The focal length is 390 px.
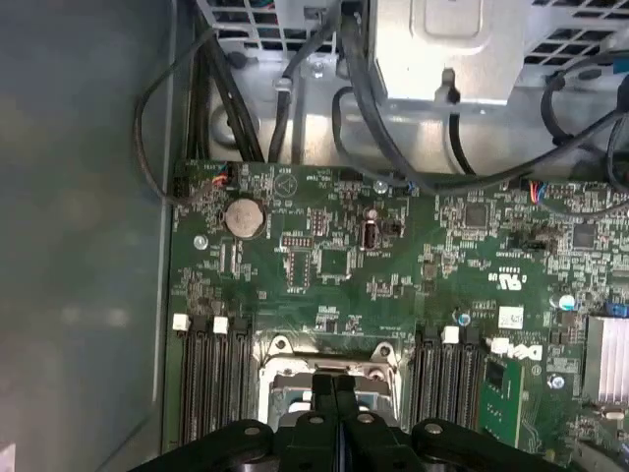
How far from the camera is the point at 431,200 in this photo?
0.208 metres

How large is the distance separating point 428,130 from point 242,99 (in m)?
0.106

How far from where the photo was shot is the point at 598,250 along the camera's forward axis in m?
0.206

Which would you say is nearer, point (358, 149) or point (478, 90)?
point (478, 90)

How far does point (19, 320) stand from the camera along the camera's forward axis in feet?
0.350

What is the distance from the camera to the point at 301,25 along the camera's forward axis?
0.185 m

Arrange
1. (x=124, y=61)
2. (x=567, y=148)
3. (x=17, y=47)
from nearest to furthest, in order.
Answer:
(x=17, y=47) → (x=124, y=61) → (x=567, y=148)

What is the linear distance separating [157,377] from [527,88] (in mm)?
261

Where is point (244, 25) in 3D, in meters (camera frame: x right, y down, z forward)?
(-0.033, -0.104, 0.188)

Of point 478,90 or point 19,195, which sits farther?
point 478,90

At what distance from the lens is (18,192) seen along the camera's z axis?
4.02 inches

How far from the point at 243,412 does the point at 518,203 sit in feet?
0.607

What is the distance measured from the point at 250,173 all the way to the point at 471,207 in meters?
0.119

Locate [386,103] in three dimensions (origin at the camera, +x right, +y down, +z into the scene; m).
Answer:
(0.025, -0.046, 0.131)

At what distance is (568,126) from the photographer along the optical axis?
0.720ft

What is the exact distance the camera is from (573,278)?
206mm

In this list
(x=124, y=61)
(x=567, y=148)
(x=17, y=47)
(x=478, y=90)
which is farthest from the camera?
(x=567, y=148)

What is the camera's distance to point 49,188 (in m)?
0.115

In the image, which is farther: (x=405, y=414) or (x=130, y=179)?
(x=405, y=414)

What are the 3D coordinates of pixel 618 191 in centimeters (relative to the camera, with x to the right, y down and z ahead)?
(15.7, -2.5, 19.8)

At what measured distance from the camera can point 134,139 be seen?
0.168m

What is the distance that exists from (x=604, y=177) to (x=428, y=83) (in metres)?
0.148

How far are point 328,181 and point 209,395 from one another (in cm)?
13.2
